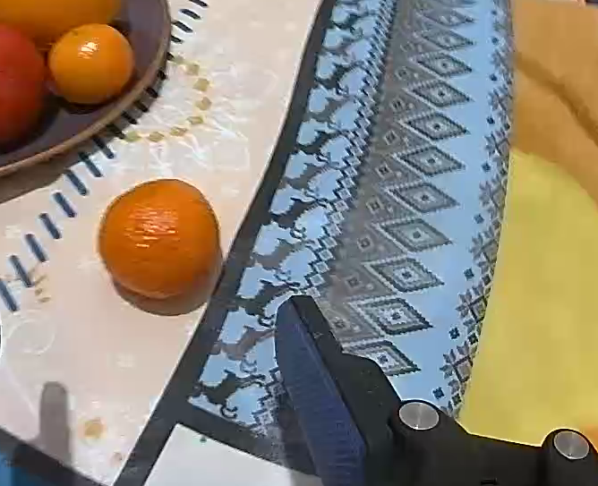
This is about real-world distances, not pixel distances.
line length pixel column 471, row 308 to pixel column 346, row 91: 0.096 m
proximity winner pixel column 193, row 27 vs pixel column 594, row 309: pixel column 594, row 309
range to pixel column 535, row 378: 0.171 m
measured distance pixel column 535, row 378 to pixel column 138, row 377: 0.129 m
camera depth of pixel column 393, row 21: 0.225 m
